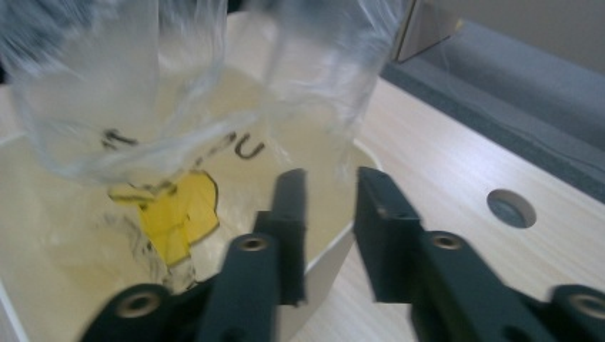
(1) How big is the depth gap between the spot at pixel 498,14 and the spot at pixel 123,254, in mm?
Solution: The spot at pixel 498,14 is farther by 1056 mm.
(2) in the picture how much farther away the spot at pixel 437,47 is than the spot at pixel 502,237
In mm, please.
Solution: 1540 mm.
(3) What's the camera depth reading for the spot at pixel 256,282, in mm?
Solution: Maybe 57 mm.
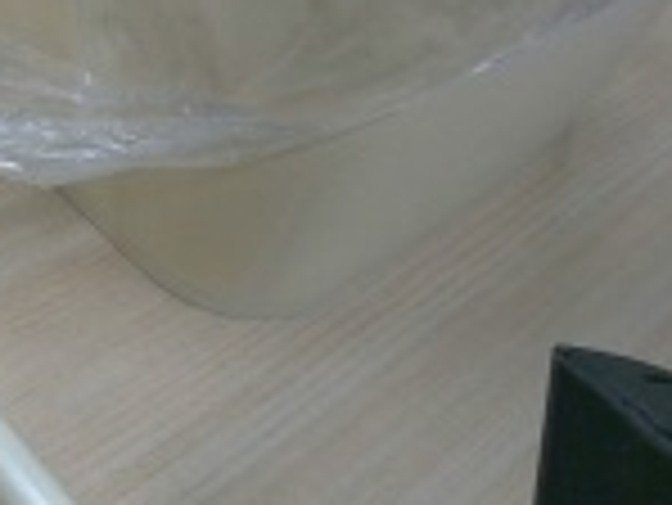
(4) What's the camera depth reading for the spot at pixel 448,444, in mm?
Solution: Maybe 183 mm.
